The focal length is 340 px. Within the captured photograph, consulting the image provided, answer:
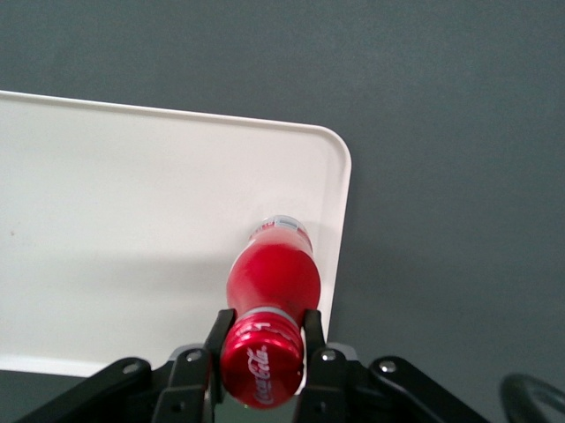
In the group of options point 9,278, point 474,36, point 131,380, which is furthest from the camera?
point 9,278

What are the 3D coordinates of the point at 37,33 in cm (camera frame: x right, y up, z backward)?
(-21.0, 15.0, -28.4)

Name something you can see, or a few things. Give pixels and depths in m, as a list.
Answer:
- coke bottle (273,279): 0.162 m
- beige tray (106,229): 0.314 m

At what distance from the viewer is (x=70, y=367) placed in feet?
1.098

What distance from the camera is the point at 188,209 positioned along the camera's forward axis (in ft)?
1.025

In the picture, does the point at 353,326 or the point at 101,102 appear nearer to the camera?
the point at 101,102

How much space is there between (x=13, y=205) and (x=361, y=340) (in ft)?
1.157

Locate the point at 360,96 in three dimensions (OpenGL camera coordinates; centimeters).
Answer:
(6.6, 10.2, -30.0)

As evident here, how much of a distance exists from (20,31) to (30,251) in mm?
192

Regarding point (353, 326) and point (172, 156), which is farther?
point (353, 326)

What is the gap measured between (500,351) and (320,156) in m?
0.272

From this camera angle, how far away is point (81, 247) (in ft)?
1.035

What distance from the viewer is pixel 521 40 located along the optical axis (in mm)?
295

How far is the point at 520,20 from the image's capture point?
0.292m

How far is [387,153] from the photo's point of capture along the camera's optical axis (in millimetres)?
309

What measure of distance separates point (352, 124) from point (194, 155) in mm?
144

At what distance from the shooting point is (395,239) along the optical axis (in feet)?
1.058

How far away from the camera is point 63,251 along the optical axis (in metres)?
0.316
